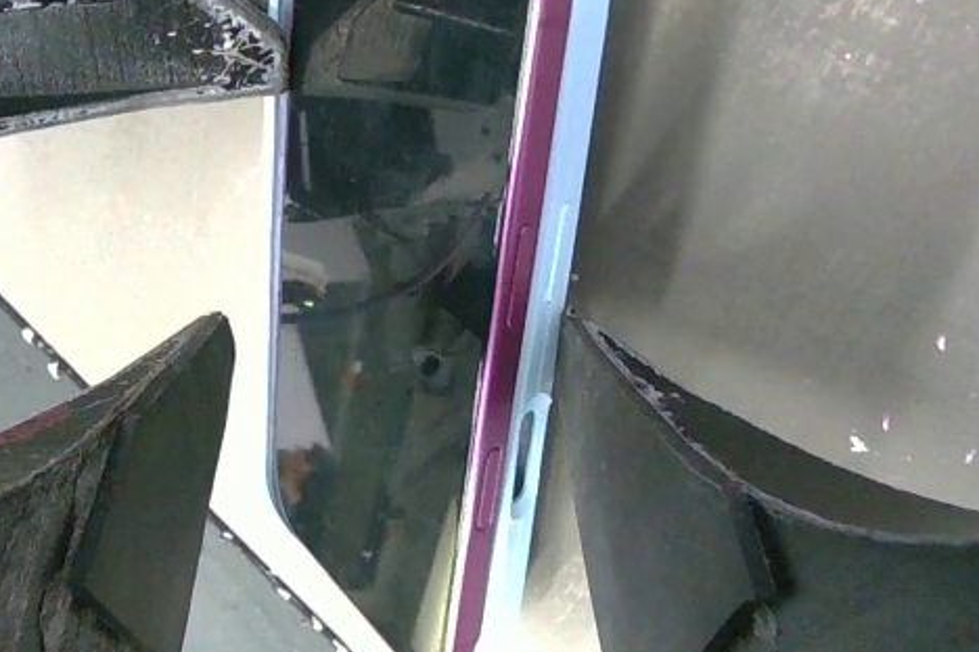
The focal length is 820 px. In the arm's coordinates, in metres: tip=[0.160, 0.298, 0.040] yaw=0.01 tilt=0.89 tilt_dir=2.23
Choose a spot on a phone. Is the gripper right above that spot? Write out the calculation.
Phone: at (440, 15)
Going straight down, the gripper lands at: (414, 324)
Error right in the picture ≈ 0.006 m
Error up in the picture ≈ 0.056 m
Picture right, in the arm's axes = (cos(yaw), sin(yaw)) = (cos(0.01), sin(0.01)) = (1.000, 0.010)
Picture up, in the arm's axes = (-sin(yaw), cos(yaw)) = (-0.010, 1.000)
Move = error right × picture right + error up × picture up = 0.006 × (1.000, 0.010) + 0.056 × (-0.010, 1.000) = (0.005, 0.056) m
Goal = tip + move = (0.160, 0.298) + (0.005, 0.056) = (0.165, 0.354) m
Distance to move = √(0.005² + 0.056²) = 0.056 m
Lined up (within 0.02 m)? 0.056 ≥ 0.02, so no
